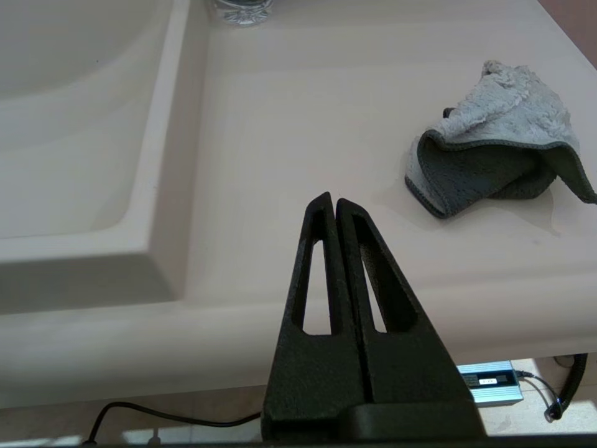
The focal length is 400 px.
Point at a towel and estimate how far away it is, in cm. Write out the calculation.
Pixel: (496, 151)
Edge pixels: (494, 60), (505, 198)
Size in pixels = √((505 - 494)² + (198 - 60)²) = 138 px
Physical size ≈ 9.3 cm
Distance from the camera = focal length × physical size / size in pixels = 400 × 9.3 / 138 = 27.0 cm
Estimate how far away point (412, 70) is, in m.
0.36
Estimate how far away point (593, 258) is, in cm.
26.1
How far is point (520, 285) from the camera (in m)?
0.25
